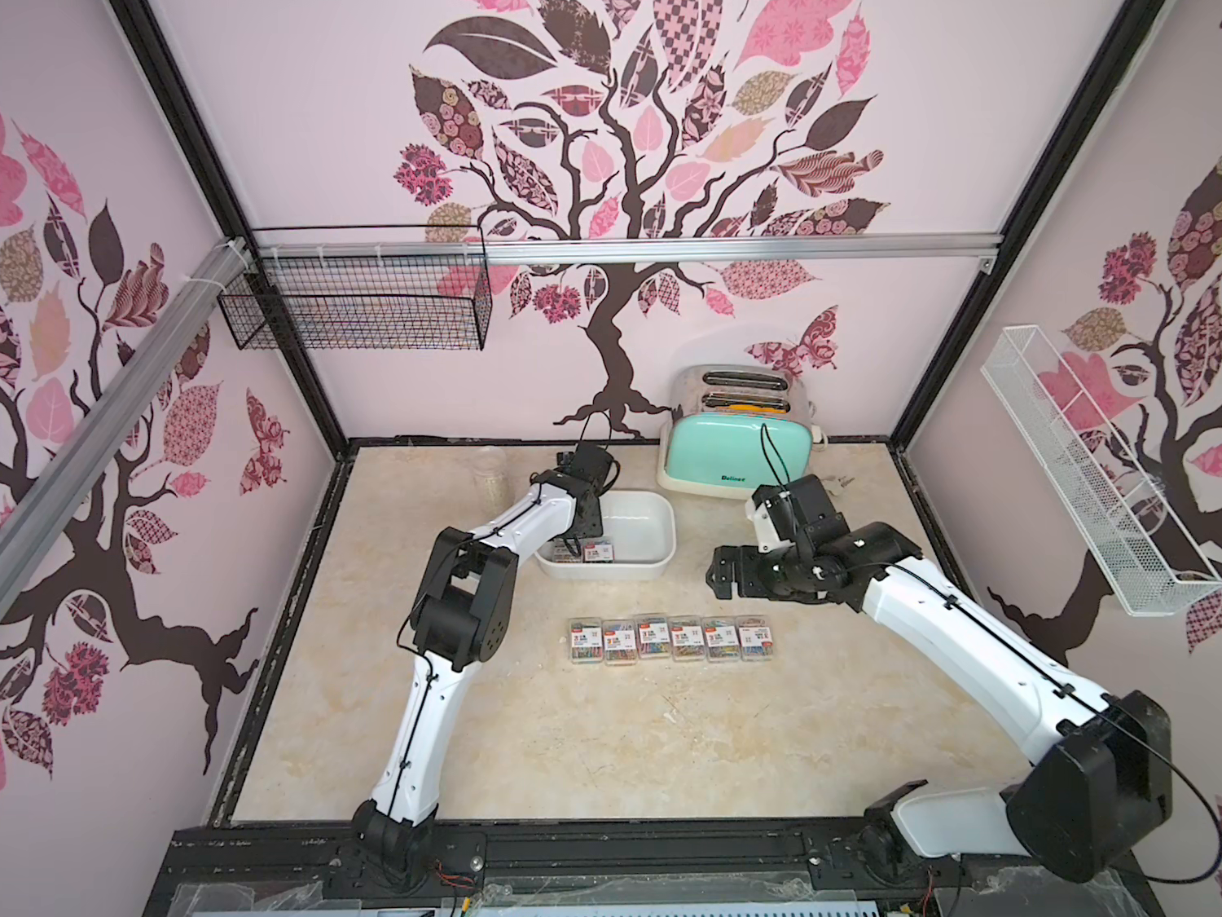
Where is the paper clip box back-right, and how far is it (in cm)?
(688, 633), 93.2 cm
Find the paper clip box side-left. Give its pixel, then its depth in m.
(621, 636), 0.930 m
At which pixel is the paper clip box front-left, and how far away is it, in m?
(586, 635), 0.930 m
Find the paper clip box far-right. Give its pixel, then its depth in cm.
(652, 632), 93.5 cm
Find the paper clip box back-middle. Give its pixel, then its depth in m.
(723, 632), 0.932 m
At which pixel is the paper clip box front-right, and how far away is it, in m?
(756, 643), 0.928 m
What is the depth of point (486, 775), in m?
0.837
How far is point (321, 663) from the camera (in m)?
0.932
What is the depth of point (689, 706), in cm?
88.4
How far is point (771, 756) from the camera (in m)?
0.842
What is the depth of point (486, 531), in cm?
66.5
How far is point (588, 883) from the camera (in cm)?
74.2
